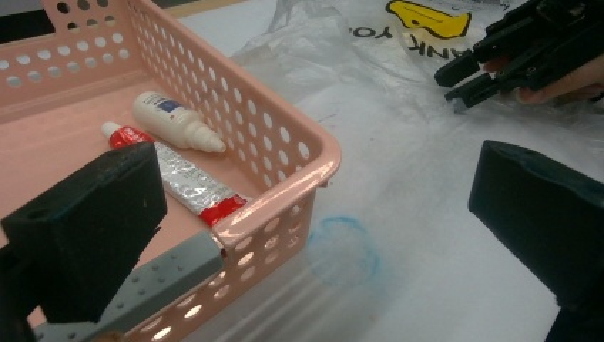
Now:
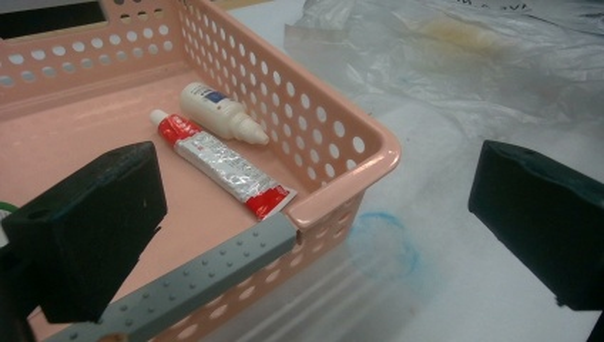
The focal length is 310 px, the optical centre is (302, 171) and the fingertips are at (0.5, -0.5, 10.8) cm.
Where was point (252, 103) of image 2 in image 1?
[207, 110]
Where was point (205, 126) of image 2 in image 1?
[161, 136]
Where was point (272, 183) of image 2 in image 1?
[229, 192]
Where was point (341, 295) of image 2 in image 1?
[299, 306]
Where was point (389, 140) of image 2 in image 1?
[330, 144]
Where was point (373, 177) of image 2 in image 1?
[311, 184]
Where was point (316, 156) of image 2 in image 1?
[269, 162]
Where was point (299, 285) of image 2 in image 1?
[256, 298]
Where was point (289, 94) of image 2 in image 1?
[238, 101]
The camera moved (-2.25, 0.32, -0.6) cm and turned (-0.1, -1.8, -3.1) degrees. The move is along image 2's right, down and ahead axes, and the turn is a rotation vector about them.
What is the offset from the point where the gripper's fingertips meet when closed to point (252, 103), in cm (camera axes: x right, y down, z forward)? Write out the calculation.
In image 1: (207, 110)
Lens distortion: small
With the camera's turn undone = (207, 110) rotated by (0.1, 1.8, 3.1) degrees = (221, 105)
Disparity in x = 221 - 252 = -31 px
Pixels from centre = 221 - 302 = -81 px
Depth = (focal length · move right - pixels from centre · move ahead) / disparity = (310 · (-2.25) - (-81) · (-0.6)) / (-31) = (-697.5 - 48.6) / (-31) = -746.1 / (-31) = 24.1 cm
Right of the camera = (x - centre x) · depth / focal length = (252 - 302) · 24.1 / 310 = -3.9 cm
Down from the camera = (y - centre y) · depth / focal length = (103 - 171) · 24.1 / 310 = -5.3 cm
From the fingertips = (right, down, depth) - fingertips = (-3.9, -5.3, 24.1) - (0.5, -0.5, 10.8) = (-4.4, -4.8, 13.3) cm
Would closing now pinch that exact spot? no
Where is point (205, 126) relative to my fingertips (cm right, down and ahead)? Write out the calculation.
In image 1: (161, 136)
Lens distortion: small
With the camera's turn undone = (161, 136) rotated by (0.1, 1.8, 3.1) degrees = (175, 129)
Disparity in x = 175 - 205 = -30 px
Pixels from centre = 175 - 302 = -127 px
Depth = (focal length · move right - pixels from centre · move ahead) / disparity = (310 · (-2.25) - (-127) · (-0.6)) / (-30) = (-697.5 - 76.2) / (-30) = -773.7 / (-30) = 25.8 cm
Right of the camera = (x - centre x) · depth / focal length = (205 - 302) · 25.8 / 310 = -8.1 cm
Down from the camera = (y - centre y) · depth / focal length = (126 - 171) · 25.8 / 310 = -3.7 cm
From the fingertips = (right, down, depth) - fingertips = (-8.1, -3.7, 25.8) - (0.5, -0.5, 10.8) = (-8.6, -3.2, 15.0) cm
Would closing now pinch that exact spot? no
